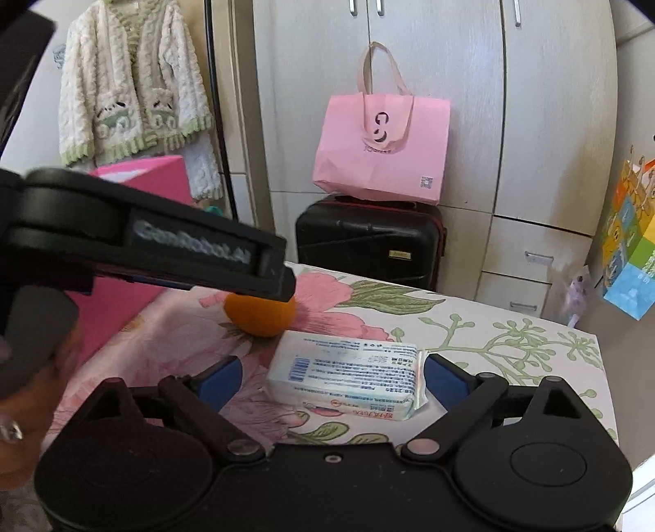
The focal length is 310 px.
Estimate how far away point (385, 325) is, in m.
0.211
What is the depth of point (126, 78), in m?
0.614
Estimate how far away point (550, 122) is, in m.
0.539
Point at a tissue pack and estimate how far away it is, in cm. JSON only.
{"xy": [344, 378], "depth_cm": 14.6}
